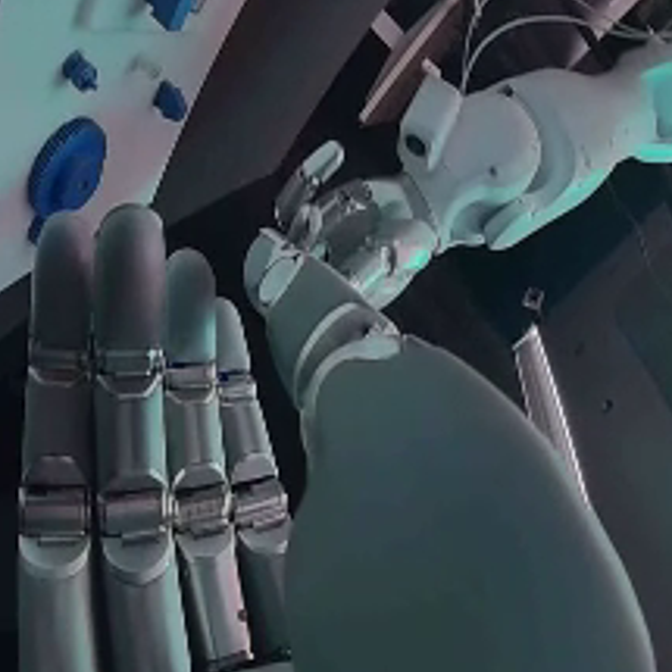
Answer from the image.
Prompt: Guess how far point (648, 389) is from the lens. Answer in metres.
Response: 1.684

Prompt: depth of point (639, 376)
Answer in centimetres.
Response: 177.1

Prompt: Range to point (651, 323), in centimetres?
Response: 183.5

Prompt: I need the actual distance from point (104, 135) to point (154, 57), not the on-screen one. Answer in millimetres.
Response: 58

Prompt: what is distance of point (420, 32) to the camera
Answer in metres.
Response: 1.480

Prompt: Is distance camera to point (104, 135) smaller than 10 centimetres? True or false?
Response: false

